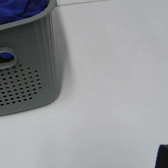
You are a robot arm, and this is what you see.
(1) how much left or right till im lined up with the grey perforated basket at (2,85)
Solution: From here, 8.9 cm left.
